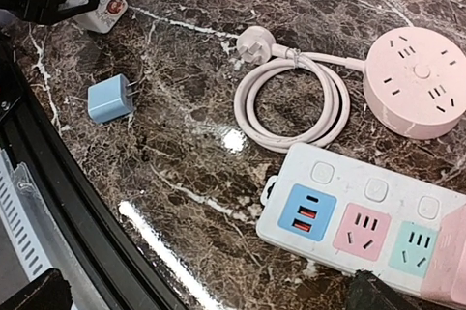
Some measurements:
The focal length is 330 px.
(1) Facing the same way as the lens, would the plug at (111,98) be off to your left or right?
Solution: left
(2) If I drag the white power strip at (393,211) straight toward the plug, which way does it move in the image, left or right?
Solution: left
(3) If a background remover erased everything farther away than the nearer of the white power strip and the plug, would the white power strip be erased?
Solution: no
